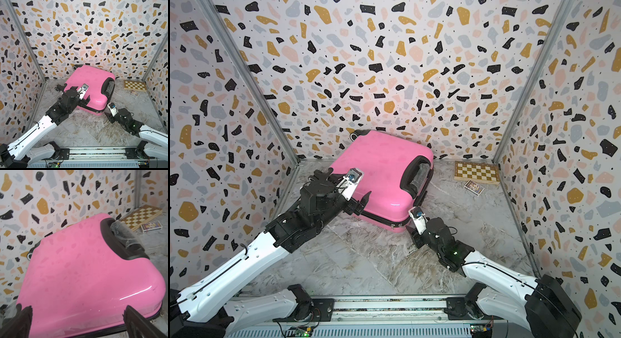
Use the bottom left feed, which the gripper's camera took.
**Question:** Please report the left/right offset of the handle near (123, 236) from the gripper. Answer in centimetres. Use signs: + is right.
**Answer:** +13.3

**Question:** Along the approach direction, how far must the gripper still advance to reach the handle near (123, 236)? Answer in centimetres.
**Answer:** 21.2

